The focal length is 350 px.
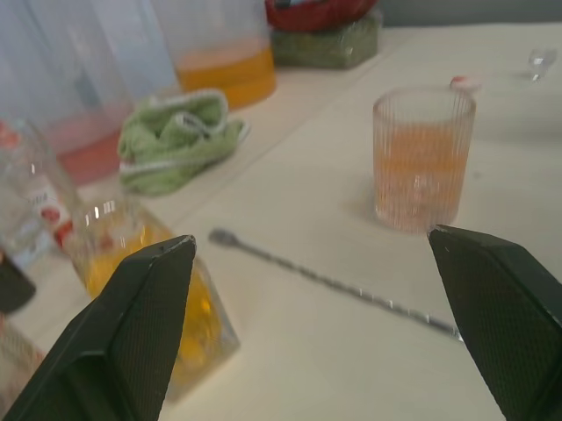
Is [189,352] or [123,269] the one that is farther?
[189,352]

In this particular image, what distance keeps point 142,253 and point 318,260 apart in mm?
211

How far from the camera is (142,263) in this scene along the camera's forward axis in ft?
0.240

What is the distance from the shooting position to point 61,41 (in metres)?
0.375

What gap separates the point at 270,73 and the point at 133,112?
0.746ft

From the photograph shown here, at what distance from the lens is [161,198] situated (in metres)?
0.397

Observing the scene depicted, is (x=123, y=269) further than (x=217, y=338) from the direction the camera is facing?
No

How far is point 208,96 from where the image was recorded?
1.348 ft

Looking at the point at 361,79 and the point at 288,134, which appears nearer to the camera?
the point at 288,134

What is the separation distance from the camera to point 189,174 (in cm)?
39.5

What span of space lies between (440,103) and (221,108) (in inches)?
10.14

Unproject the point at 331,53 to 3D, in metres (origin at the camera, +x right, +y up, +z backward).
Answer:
(0.085, 0.262, -0.575)

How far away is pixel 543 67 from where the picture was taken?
1.494ft

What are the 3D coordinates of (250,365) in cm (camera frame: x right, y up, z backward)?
(-1.9, -9.9, -21.9)

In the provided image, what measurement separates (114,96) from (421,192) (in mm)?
384

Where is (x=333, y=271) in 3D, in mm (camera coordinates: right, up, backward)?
(40, -47, -268)

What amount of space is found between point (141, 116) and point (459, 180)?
1.127 ft

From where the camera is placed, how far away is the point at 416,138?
9.16 inches

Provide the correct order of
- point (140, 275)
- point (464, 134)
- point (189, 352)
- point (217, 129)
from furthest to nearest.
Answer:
point (217, 129) > point (464, 134) > point (189, 352) > point (140, 275)

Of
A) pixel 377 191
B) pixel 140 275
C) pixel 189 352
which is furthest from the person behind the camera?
pixel 377 191

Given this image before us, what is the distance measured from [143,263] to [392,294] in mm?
204

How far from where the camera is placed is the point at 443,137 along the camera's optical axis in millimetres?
227

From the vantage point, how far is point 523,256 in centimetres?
7.1
